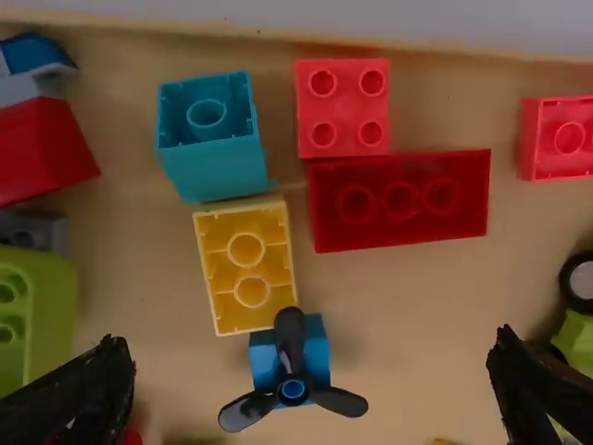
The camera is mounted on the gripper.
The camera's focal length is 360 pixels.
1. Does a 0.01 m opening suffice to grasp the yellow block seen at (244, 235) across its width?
No
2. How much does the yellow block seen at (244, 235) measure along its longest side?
0.051 m, roughly.
